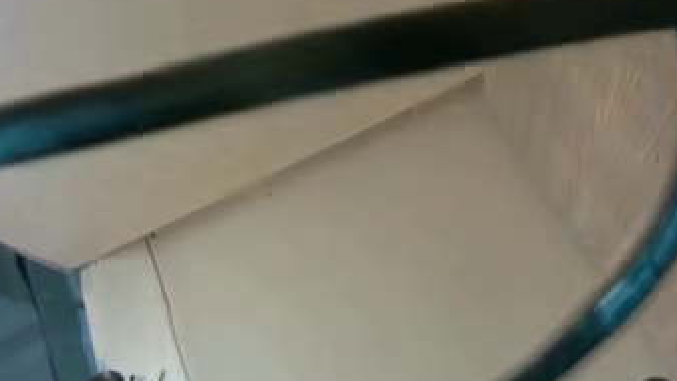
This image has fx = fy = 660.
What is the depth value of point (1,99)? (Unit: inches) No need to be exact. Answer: Approx. 29 in
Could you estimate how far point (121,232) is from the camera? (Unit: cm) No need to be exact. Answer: Approx. 110 cm
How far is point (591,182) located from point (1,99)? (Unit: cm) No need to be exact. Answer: Approx. 72 cm
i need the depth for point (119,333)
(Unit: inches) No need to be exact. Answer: Approx. 46 in
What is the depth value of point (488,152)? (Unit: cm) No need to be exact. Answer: Approx. 112 cm
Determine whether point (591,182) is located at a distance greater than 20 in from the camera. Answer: Yes
